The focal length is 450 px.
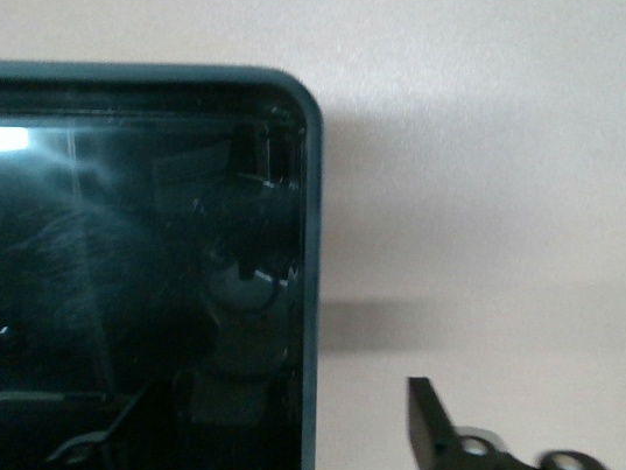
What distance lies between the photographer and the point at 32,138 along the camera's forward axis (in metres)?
0.196

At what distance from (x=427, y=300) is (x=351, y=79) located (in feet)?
0.364

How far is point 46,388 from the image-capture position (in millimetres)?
226

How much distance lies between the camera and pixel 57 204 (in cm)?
20.4

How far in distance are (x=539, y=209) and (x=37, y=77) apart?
202mm

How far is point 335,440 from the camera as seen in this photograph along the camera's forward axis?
244 mm

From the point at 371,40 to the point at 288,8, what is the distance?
0.038 m

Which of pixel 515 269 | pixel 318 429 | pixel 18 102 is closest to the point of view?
pixel 18 102

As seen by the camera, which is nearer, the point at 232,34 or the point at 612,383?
the point at 232,34

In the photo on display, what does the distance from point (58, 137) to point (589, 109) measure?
23.5cm

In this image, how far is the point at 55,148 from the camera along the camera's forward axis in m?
0.196

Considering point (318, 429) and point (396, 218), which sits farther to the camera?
point (318, 429)

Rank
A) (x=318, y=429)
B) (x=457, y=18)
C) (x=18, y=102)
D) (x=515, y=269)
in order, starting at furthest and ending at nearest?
1. (x=318, y=429)
2. (x=515, y=269)
3. (x=457, y=18)
4. (x=18, y=102)

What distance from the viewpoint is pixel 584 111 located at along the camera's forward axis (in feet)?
0.649

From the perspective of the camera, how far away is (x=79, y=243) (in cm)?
20.9

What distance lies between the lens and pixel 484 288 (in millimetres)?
219

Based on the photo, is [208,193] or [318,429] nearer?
[208,193]

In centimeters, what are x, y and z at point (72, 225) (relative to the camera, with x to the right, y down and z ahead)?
(-11.0, -0.4, 20.6)

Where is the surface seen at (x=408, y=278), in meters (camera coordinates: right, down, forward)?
(0.047, 0.021, 0.220)

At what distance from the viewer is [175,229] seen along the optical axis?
20.4 centimetres

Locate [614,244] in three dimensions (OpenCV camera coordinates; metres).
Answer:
(0.144, 0.004, 0.212)

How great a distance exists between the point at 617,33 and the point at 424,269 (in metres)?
0.133

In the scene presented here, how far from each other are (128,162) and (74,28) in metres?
0.065
